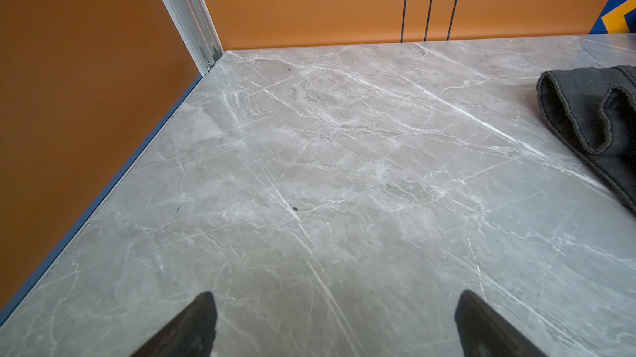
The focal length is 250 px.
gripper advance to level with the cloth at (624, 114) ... 11.9 cm
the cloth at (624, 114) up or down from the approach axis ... up
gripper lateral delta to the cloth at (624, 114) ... right 21.7 cm
